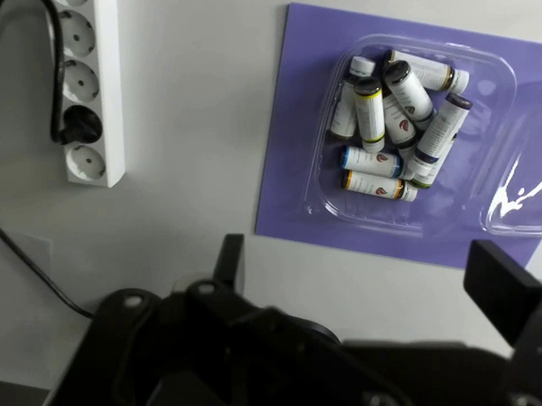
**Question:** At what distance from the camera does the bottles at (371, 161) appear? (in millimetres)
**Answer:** 418 millimetres

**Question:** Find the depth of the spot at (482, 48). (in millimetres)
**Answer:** 376 millimetres

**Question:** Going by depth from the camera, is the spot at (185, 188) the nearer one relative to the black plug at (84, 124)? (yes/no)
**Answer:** no

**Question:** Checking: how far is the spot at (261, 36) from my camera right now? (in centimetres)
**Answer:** 39 centimetres

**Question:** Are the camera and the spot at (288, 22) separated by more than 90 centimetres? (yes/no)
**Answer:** no

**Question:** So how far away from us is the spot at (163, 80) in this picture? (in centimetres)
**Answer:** 42 centimetres

